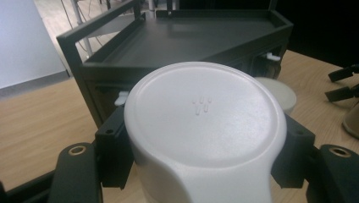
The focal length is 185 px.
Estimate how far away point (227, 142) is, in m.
0.062
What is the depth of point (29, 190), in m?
0.061
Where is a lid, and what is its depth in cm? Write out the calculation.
Pixel: (203, 114)
Endpoints: (127, 132), (286, 132)
Size in the image = 286 - 127 = 159 px
Physical size ≈ 5.8 cm
Distance from the camera = focal length * physical size / size in the image = 185 * 5.8 / 159 = 6.7 cm
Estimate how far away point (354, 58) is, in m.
0.534
